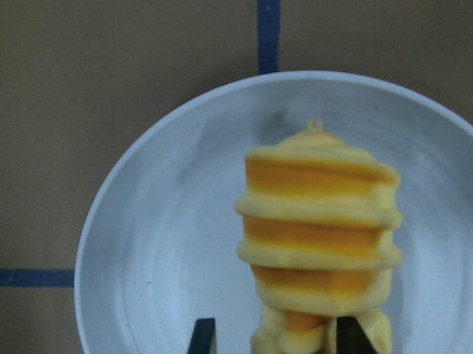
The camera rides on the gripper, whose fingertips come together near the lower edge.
1. You're trying to reach the plate @ (160, 268). Move left or right?
Options: left | right
left
2. How far does the hand need to go straight ahead to be even with the plate @ (160, 268)?
Options: 1.7 inches | 1.1 inches
1.7 inches
3. To point directly at the plate @ (160, 268), which way does the arm need to shift in the wrist camera view, upward or downward?
Options: up | down
up
